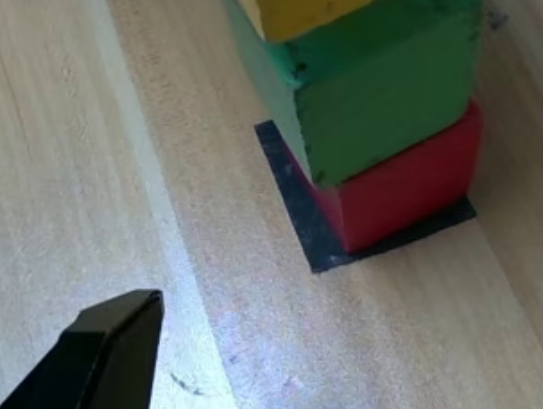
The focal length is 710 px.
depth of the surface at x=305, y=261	19.9 centimetres
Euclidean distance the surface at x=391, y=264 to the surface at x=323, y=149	5.6 centimetres
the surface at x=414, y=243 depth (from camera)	19.7 centimetres
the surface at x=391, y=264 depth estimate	19.5 centimetres
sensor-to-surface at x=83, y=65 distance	24.5 centimetres
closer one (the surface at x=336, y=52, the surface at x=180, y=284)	The surface at x=336, y=52
